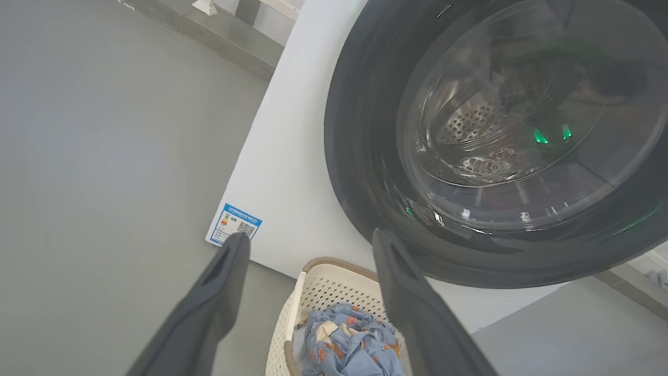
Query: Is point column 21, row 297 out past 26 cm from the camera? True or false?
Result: True.
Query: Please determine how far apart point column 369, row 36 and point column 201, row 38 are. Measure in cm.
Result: About 78.8 cm.
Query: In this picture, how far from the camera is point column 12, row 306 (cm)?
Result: About 36.1 cm.
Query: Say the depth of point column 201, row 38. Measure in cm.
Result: About 89.3 cm.
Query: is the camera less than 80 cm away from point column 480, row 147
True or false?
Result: True.
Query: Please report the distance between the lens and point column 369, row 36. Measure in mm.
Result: About 296 mm.
